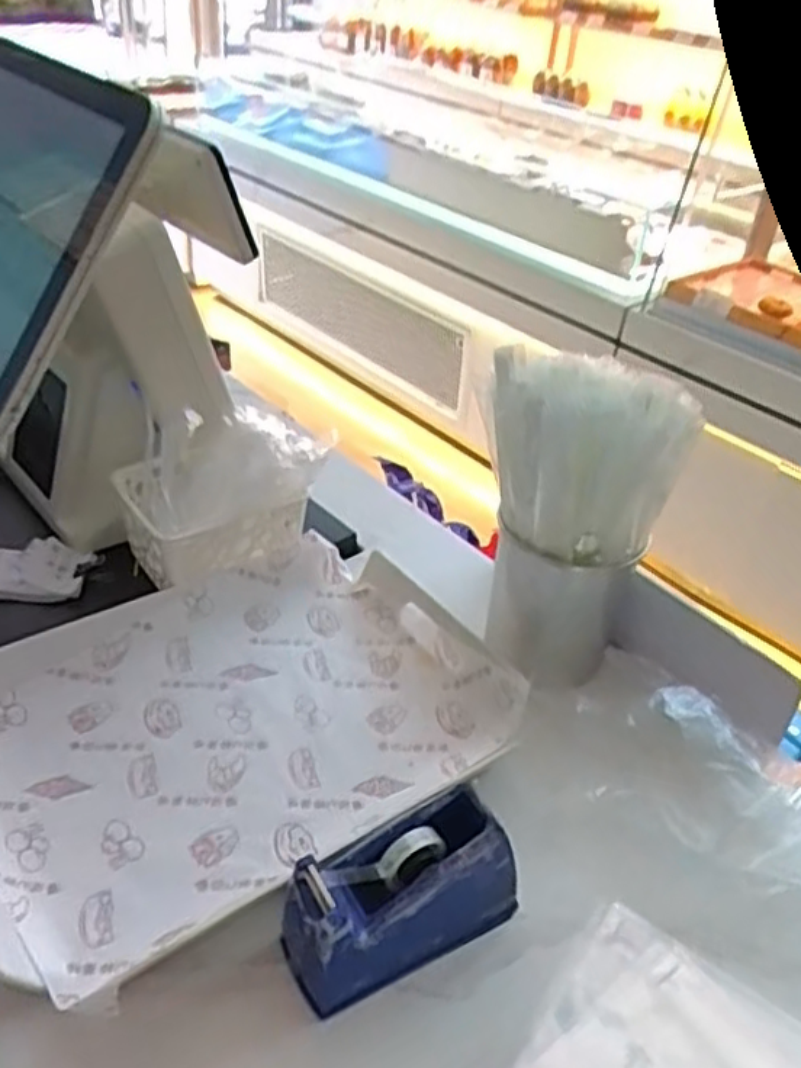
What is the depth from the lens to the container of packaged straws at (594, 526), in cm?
66.1
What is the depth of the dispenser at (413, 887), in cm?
49.9
